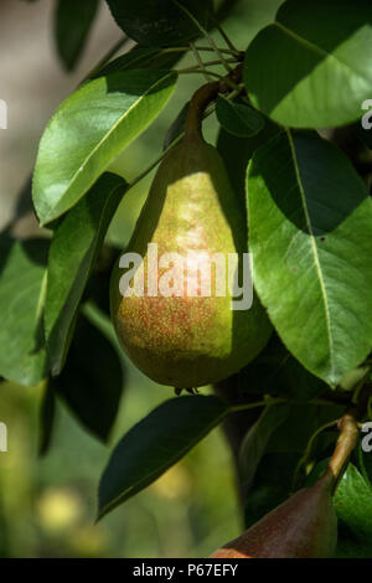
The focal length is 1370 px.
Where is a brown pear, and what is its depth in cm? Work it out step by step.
Pixel: (170, 292)
Opposite edges: (185, 386), (192, 103)
Span in the image = √((192 − 185)² + (386 − 103)²) = 283 px
Real span ≈ 10.8 cm
Distance from the camera = focal length × real span ÷ span in the image = 1370 × 10.8 ÷ 283 = 52.3 cm
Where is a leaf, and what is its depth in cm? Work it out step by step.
Pixel: (77, 262)
Opposite edges: (52, 371), (107, 173)
Span in the image = √((107 − 52)² + (371 − 173)²) = 205 px
Real span ≈ 8.4 cm
Distance from the camera = focal length × real span ÷ span in the image = 1370 × 8.4 ÷ 205 = 56.1 cm
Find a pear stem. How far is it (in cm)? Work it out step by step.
Pixel: (344, 442)
Opposite edges: (335, 478), (354, 408)
Span in the image = √((354 − 335)² + (478 − 408)²) = 73 px
Real span ≈ 2.7 cm
Distance from the camera = focal length × real span ÷ span in the image = 1370 × 2.7 ÷ 73 = 50.7 cm
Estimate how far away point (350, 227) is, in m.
0.50
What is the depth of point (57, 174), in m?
0.52
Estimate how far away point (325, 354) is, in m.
0.49
